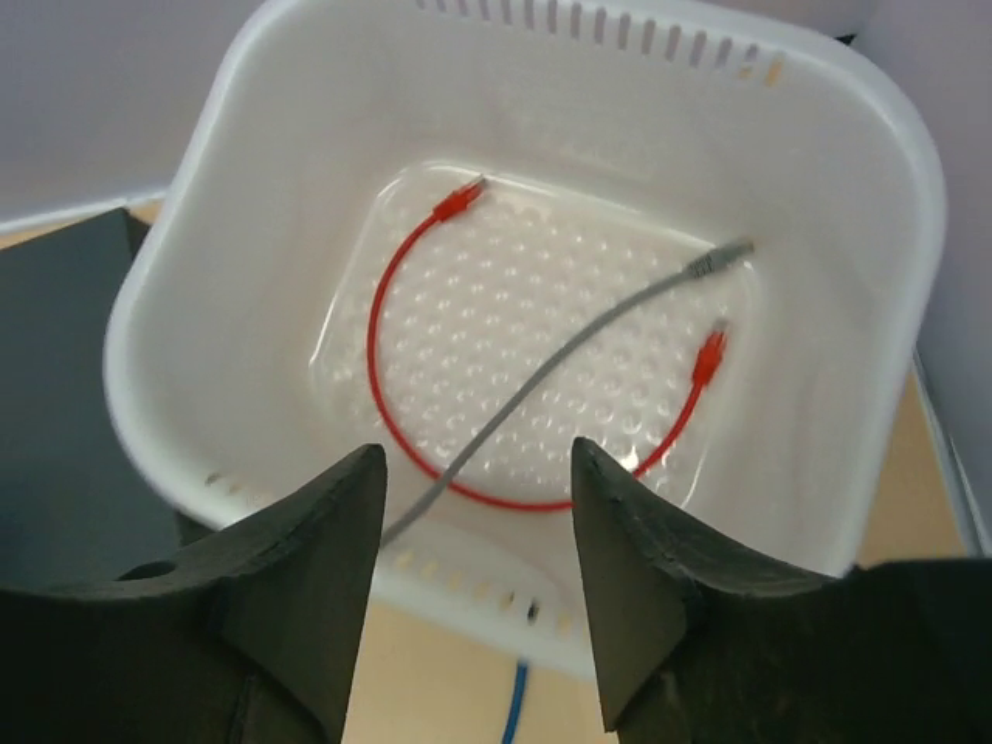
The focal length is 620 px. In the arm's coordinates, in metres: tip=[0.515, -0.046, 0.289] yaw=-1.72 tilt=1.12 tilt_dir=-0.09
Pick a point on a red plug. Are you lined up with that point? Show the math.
Red plug: pixel (459, 200)
Spot straight below the gripper: (548, 499)
Gap right in the image ~ -0.054 m
Gap up in the image ~ 0.203 m
Image right, in the arm's axes = (cos(yaw), sin(yaw)) = (cos(-1.72), sin(-1.72)) = (-0.149, -0.989)
Image up, in the arm's axes = (-sin(yaw), cos(yaw)) = (0.989, -0.149)
Move = gap right * image right + gap up * image up = -0.054 * (-0.149, -0.989) + 0.203 * (0.989, -0.149) = (0.209, 0.023) m
Target = tip + move = (0.515, -0.046) + (0.209, 0.023) = (0.724, -0.023) m
Length of the move = sqrt(0.209**2 + 0.023**2) = 0.210 m
Lined up (within 0.02 m)? 0.210 >= 0.02, so no
